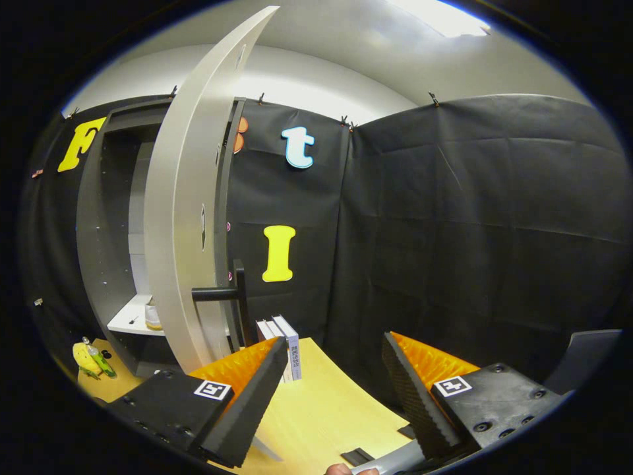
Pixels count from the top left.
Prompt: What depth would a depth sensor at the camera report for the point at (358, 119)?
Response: 123.8 centimeters.

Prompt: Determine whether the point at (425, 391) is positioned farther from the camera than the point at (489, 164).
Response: No.

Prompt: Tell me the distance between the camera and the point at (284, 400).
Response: 45.5 centimeters.

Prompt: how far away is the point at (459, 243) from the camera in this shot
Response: 66.8 centimeters.

